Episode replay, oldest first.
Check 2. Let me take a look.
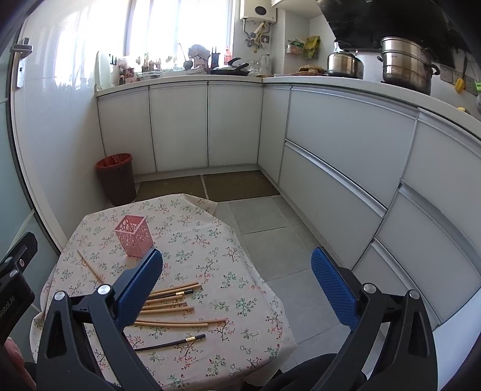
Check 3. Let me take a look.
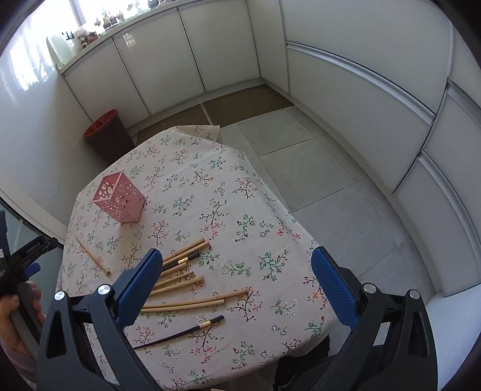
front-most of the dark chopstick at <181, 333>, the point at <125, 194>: the dark chopstick at <181, 333>
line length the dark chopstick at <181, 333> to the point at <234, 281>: 12.9 cm
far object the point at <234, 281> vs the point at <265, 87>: the point at <265, 87>
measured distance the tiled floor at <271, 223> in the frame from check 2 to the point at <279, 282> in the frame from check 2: 38.6 cm
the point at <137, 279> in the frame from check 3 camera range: 7.6 cm
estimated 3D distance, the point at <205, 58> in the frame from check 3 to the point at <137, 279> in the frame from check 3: 123.4 cm
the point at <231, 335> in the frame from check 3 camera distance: 22.6 cm
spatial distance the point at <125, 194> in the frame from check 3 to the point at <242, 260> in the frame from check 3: 27.1 cm
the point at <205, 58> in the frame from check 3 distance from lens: 89.6 cm
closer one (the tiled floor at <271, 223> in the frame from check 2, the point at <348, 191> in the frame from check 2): the point at <348, 191> in the frame from check 2
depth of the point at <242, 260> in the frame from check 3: 29.2 cm
